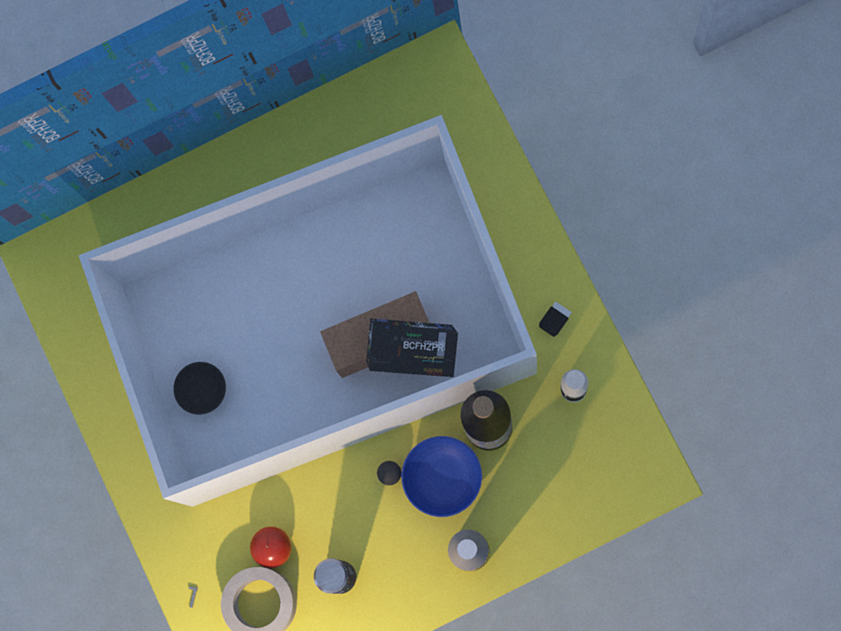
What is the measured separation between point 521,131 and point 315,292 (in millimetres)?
1002

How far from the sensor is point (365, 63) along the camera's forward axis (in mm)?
2895

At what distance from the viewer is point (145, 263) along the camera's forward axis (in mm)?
2785

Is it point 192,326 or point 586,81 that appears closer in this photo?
point 192,326

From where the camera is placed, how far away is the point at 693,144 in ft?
11.99

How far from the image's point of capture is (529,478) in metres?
2.76

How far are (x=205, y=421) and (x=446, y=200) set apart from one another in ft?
1.76

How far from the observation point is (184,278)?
2.85 m

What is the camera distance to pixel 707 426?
11.665 ft

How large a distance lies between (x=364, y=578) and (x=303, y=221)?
23.49 inches

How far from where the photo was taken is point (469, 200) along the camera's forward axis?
2620mm

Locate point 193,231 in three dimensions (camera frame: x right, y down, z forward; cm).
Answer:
(-35.8, -13.2, 271.3)

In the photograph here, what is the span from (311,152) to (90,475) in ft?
3.59

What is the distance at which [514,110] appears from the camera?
3.69 m

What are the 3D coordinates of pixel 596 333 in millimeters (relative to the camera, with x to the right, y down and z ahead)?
(287, 29, 2795)

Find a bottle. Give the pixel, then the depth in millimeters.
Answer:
[574,385], 2659 millimeters

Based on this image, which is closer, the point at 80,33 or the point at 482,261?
the point at 482,261

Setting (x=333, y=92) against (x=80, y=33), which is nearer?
(x=333, y=92)
